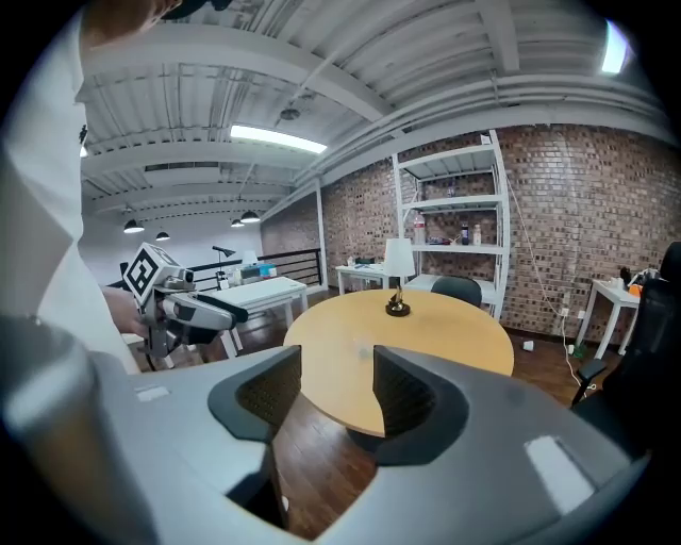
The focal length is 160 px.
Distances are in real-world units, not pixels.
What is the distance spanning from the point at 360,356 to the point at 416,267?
2.03 m

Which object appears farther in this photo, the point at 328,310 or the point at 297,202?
the point at 297,202

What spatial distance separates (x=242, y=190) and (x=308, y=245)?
2280mm

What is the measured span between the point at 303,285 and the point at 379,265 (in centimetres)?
113.6

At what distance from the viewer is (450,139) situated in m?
1.51

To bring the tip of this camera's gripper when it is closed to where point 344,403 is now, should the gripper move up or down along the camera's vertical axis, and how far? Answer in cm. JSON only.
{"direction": "down", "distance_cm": 29.0}

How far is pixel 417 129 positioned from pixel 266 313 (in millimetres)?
3901

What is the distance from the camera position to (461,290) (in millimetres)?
1113

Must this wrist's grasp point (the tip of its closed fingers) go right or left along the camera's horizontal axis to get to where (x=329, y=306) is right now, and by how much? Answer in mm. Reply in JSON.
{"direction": "left", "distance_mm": 58}

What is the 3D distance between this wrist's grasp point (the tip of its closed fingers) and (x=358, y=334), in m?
0.60

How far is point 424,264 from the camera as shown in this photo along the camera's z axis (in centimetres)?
217.6

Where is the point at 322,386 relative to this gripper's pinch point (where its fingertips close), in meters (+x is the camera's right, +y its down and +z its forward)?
(-0.041, 0.282, 0.296)

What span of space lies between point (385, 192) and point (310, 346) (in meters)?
2.56

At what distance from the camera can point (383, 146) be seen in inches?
87.51

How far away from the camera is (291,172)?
358.6 cm

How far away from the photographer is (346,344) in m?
0.60

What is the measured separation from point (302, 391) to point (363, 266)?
1857 millimetres

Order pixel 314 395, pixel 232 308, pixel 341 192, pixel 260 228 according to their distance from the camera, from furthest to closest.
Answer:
1. pixel 260 228
2. pixel 341 192
3. pixel 314 395
4. pixel 232 308

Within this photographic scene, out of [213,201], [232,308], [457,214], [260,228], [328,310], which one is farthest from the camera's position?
[260,228]

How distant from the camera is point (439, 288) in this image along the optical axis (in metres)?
1.28

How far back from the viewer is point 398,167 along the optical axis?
4.856 ft

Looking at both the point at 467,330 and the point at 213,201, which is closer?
the point at 467,330

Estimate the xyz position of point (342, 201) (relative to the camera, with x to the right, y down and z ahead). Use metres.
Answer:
(0.052, -1.436, 3.203)

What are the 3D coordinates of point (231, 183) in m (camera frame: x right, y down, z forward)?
(-2.840, -2.283, 3.457)

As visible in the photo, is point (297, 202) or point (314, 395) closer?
point (314, 395)

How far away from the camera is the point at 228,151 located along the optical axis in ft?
6.56

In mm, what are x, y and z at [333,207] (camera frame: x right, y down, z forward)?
(-134, -1411, 3433)
